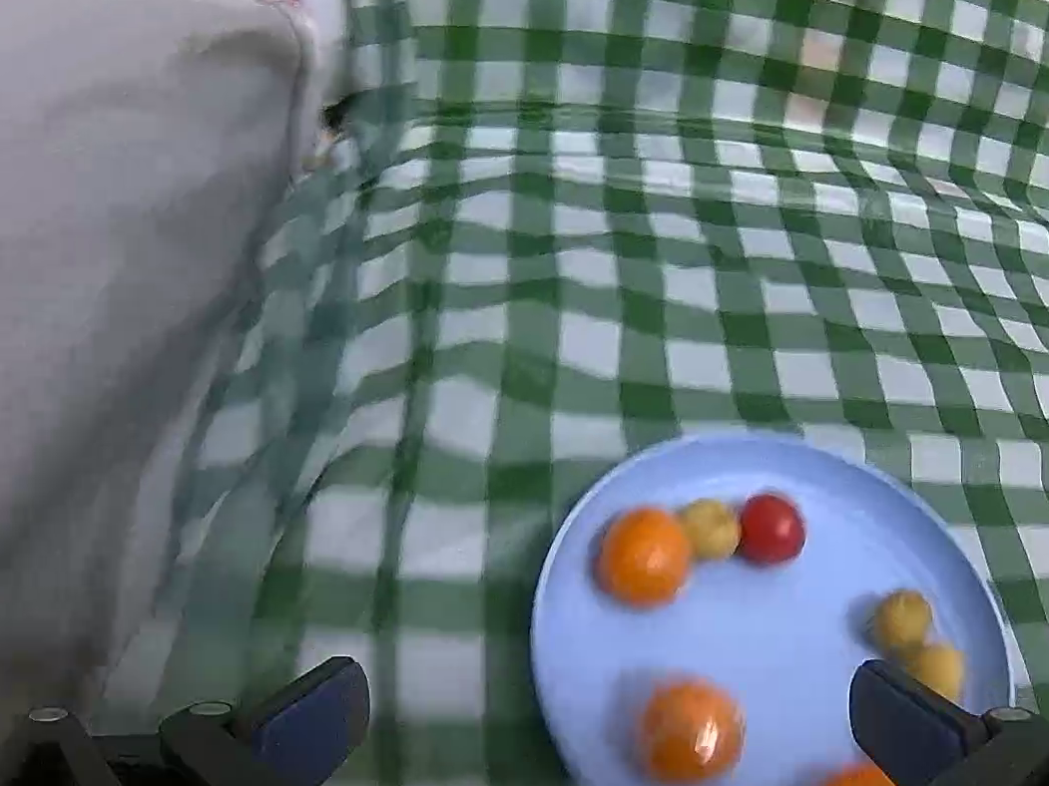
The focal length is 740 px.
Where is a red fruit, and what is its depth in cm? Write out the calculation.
Position in the image: (771, 525)
Opposite edges: (771, 564), (773, 494)
Apparent span = √((773 − 771)² + (564 − 494)²) = 70 px
Actual span ≈ 2.9 cm
Depth = focal length × actual span ÷ apparent span = 740 × 2.9 ÷ 70 = 30.7 cm
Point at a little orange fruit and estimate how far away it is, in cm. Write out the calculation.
Position in the image: (643, 561)
Opposite edges: (629, 603), (660, 510)
Apparent span = √((660 − 629)² + (603 − 510)²) = 98 px
Actual span ≈ 3.7 cm
Depth = focal length × actual span ÷ apparent span = 740 × 3.7 ÷ 98 = 27.9 cm
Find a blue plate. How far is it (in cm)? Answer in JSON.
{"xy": [782, 637], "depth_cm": 28.8}
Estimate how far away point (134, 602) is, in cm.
23.4
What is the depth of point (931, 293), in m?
0.452
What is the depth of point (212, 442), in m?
0.281
